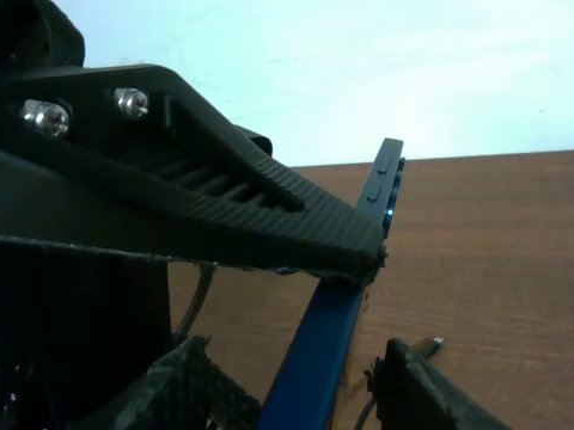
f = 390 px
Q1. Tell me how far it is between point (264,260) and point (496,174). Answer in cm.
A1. The distance is about 42.6 centimetres.

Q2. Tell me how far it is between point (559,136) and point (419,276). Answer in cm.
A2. The distance is about 22.3 centimetres.

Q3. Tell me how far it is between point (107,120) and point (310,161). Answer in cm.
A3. The distance is about 43.8 centimetres.

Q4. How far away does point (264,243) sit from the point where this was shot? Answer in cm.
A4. Depth: 6.3 centimetres.

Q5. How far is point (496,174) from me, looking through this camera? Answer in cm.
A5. Its depth is about 41.6 centimetres.

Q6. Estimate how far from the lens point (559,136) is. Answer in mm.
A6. Around 401 millimetres.

